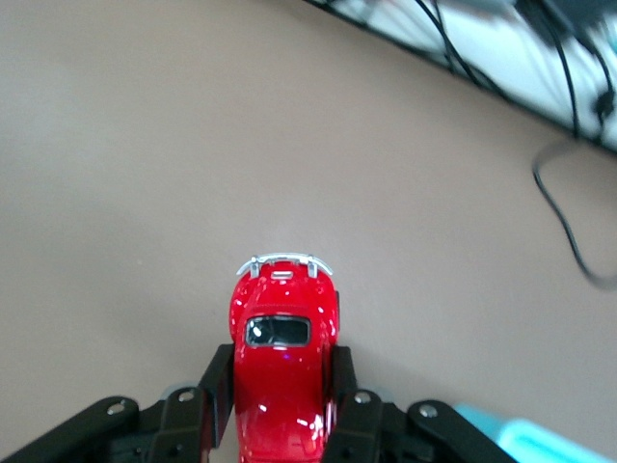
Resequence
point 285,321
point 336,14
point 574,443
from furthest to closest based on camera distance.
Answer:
1. point 336,14
2. point 574,443
3. point 285,321

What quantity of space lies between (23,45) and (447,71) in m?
0.44

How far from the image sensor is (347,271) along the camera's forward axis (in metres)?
0.33

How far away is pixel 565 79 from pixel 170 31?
15.30 inches

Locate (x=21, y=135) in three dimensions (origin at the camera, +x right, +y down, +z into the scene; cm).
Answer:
(-28.6, -9.7, 36.6)

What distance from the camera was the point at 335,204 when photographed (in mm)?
348

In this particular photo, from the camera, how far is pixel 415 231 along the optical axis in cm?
34.2

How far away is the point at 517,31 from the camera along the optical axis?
320 millimetres

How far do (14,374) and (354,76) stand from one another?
1.357ft

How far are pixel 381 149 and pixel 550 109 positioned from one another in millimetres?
166

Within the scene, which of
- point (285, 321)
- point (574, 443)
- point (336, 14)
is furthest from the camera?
point (336, 14)

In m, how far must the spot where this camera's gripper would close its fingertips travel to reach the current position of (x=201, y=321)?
0.18

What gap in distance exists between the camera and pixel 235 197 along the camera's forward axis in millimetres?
350

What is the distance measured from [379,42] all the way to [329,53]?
0.06m

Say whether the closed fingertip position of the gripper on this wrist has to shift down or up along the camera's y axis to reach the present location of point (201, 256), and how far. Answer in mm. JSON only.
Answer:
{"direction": "up", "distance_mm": 39}

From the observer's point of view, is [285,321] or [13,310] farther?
[13,310]

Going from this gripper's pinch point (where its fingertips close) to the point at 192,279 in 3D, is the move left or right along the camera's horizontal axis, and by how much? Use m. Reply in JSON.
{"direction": "left", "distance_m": 0.095}

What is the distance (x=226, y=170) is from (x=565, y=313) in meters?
0.33

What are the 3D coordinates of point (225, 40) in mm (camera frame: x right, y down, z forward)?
(-90, -202, 390)

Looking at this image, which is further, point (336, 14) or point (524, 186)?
point (336, 14)

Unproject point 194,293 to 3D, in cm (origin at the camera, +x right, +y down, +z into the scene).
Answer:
(-10.3, 5.4, 33.0)

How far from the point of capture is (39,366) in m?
0.32

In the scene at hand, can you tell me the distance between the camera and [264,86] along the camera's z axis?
14.86 inches

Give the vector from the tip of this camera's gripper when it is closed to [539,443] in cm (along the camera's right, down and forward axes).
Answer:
(14.2, 6.1, 4.8)

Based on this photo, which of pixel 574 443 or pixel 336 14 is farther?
pixel 336 14

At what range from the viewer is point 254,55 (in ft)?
1.27

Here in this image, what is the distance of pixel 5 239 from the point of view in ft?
1.12
